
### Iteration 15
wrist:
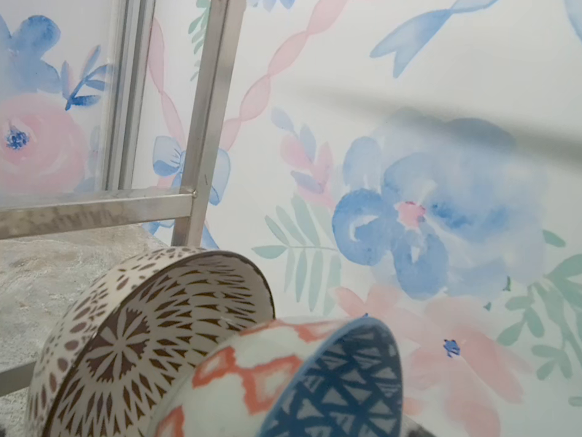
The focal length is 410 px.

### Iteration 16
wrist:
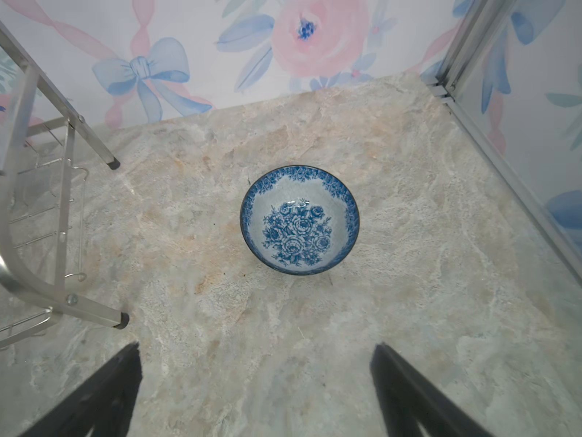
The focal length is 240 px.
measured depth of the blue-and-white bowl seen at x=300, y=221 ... 300 millimeters.
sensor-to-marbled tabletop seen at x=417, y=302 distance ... 269 millimeters.
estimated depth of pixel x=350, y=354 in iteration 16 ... 243 millimeters.
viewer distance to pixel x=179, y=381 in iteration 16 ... 224 millimeters.
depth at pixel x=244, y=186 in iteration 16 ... 335 millimeters.
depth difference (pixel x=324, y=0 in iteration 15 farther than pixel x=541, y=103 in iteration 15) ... 77 millimeters.
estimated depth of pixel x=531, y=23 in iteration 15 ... 312 millimeters.
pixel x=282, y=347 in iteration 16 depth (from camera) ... 243 millimeters.
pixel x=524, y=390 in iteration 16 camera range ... 238 millimeters.
